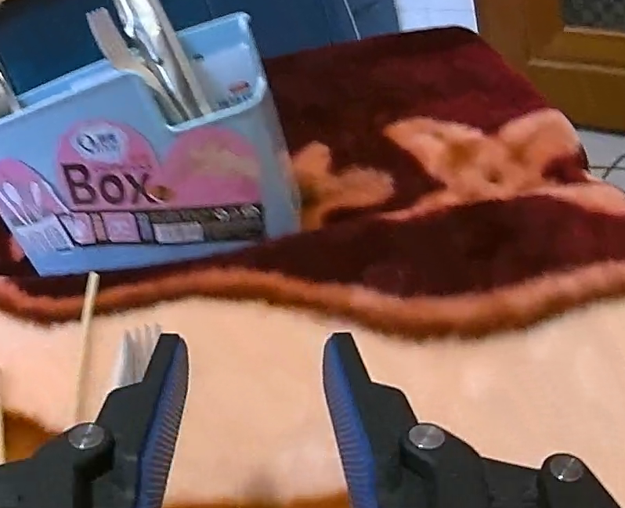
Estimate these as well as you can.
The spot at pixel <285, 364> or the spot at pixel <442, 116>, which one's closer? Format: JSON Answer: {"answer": "spot at pixel <285, 364>"}
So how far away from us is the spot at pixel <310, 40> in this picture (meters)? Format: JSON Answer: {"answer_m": 1.193}
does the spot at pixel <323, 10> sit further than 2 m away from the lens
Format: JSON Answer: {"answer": false}
